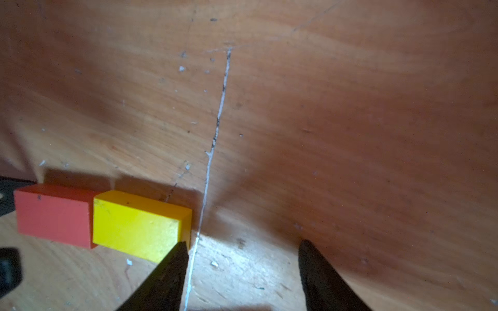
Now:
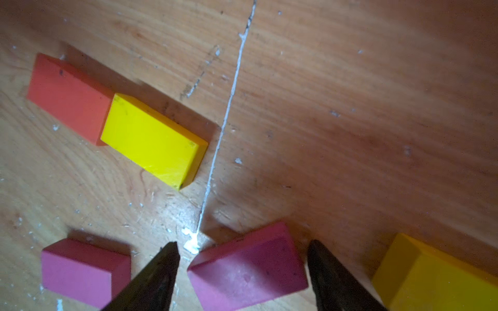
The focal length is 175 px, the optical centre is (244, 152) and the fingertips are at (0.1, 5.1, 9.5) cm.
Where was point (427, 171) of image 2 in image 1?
[383, 279]
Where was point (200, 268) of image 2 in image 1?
out of view
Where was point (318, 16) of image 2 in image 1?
[275, 139]
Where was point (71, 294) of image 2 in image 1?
out of view
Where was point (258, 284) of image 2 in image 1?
out of view
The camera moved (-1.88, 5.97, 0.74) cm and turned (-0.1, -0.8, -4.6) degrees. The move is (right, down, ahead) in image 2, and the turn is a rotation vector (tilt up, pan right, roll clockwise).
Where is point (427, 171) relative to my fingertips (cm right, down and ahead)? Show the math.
In image 1: (383, 279)
Lens distortion: small
Without the rotation = (383, 279) rotated by (0.1, 0.8, 4.6) degrees = (376, 291)
Disparity in y = 291 − 171 = 120 px
Pixels from centre = 291 − 152 = 139 px
Depth = (focal length × move down − pixels from centre × move ahead) / disparity = (175 × 5.97 − 139 × 0.74) / 120 = (1044.75 − 102.86) / 120 = 941.89 / 120 = 7.8 cm
Right of the camera = (x − centre x) × depth / focal length = (427 − 244) × 7.8 / 175 = 8.2 cm
Down from the camera = (y − centre y) × depth / focal length = (171 − 152) × 7.8 / 175 = 0.8 cm
From the fingertips = (right, down, depth) − fingertips = (8.2, 0.8, 7.8) − (0.1, 5.1, 9.5) = (8.1, -4.3, -1.7) cm
Is that point where the fingertips would close? no
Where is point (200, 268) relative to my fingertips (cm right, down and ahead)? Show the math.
In image 1: out of view, so can't triangulate
Depth ≈ 9.7 cm
Right of the camera ≈ -2.4 cm
Down from the camera ≈ 6.0 cm
From the fingertips = (right, down, depth) − fingertips = (-2.4, 6.0, 9.7) − (0.1, 5.1, 9.5) = (-2.5, 0.9, 0.2) cm
Is that point where the fingertips would close? maybe
